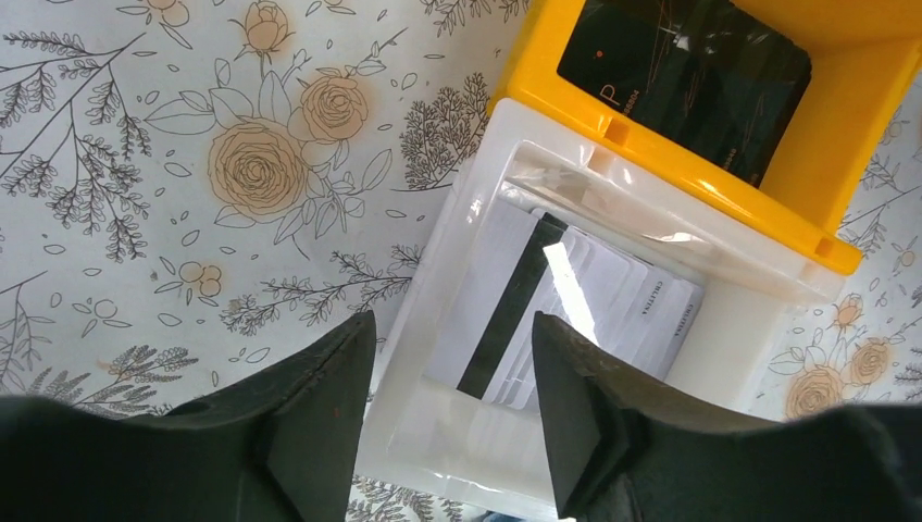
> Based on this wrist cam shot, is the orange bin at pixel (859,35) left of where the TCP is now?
no
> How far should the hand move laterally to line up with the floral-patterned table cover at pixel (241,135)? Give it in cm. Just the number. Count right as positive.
-8.8
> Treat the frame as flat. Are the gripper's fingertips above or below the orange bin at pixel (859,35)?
below
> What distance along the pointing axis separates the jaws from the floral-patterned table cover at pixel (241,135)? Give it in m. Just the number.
0.081
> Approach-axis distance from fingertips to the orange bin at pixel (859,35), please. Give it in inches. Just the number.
5.0
